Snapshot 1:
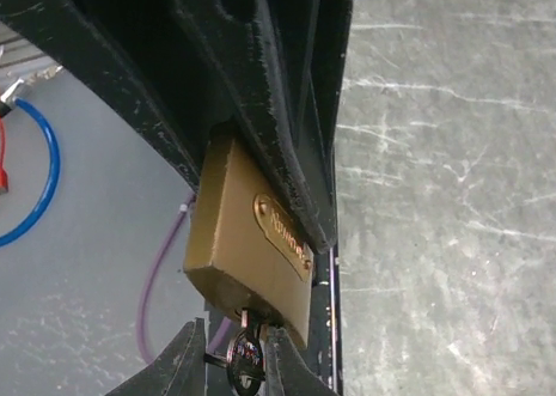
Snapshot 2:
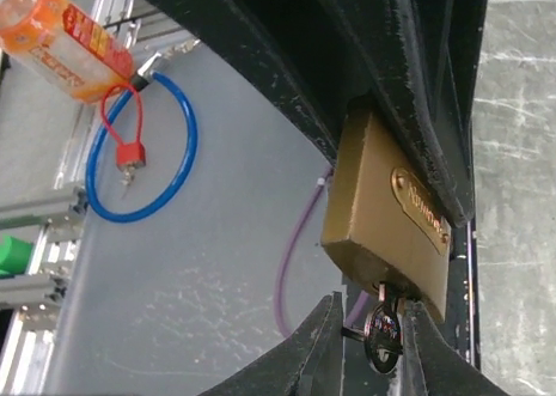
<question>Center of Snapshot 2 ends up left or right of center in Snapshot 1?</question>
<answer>left</answer>
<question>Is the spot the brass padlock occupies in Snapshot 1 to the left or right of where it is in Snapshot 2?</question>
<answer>left</answer>
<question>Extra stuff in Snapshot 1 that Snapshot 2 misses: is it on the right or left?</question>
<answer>right</answer>
